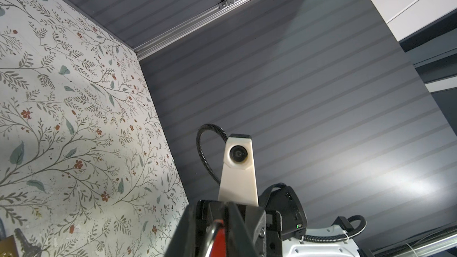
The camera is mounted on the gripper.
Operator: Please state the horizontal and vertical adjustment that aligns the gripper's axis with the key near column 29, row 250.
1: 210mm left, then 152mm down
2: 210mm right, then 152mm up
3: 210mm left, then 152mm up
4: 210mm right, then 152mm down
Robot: 1
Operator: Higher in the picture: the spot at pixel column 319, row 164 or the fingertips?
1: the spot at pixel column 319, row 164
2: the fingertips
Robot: 1
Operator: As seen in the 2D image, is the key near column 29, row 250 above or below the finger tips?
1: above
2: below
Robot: 2
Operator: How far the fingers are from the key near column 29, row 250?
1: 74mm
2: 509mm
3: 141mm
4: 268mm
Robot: 4
